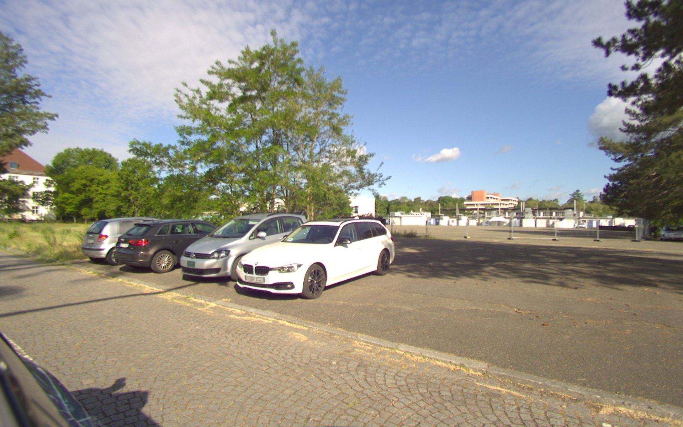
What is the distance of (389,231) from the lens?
966cm

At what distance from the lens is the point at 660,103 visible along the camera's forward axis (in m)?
8.47

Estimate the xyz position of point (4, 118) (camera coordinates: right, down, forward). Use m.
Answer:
(-53.13, -14.60, 56.77)

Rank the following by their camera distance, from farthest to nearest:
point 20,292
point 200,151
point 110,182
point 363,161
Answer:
point 110,182 → point 363,161 → point 200,151 → point 20,292

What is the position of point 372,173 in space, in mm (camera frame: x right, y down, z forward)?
(2030, -2057, 19596)

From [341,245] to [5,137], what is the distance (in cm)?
7114

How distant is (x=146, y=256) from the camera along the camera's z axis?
947cm

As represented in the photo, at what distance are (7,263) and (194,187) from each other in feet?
21.5

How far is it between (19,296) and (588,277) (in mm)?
11995

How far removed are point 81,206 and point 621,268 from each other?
84236 mm

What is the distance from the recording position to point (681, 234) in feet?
99.6

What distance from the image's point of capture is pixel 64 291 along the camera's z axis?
7162mm

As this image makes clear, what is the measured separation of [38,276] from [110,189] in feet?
223

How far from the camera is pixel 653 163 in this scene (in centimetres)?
3422

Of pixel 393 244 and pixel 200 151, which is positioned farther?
pixel 200 151

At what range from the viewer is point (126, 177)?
192 ft

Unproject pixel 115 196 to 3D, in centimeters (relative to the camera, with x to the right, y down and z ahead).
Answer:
(-3913, -273, 6299)

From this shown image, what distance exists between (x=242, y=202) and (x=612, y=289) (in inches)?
524

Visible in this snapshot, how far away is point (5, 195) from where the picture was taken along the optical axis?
53.7 m

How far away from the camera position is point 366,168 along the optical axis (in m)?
22.0

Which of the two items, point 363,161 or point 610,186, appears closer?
point 363,161

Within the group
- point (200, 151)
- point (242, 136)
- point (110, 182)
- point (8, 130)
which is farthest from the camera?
point (110, 182)

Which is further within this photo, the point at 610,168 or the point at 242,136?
the point at 610,168
